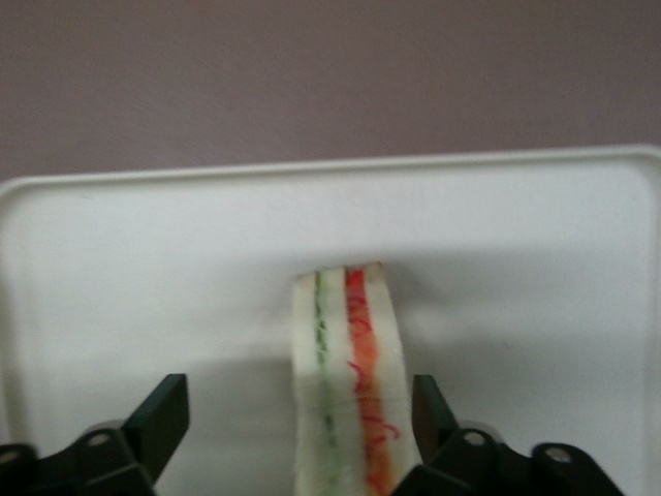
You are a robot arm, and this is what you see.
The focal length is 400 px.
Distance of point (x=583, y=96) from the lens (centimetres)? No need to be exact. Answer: 22 centimetres
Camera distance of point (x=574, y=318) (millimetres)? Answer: 227 millimetres
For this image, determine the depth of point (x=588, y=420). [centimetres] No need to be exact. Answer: 23 centimetres
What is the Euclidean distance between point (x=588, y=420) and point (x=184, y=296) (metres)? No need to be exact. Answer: 0.24 metres
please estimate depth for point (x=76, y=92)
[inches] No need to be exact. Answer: 8 inches
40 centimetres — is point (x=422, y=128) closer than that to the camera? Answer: Yep
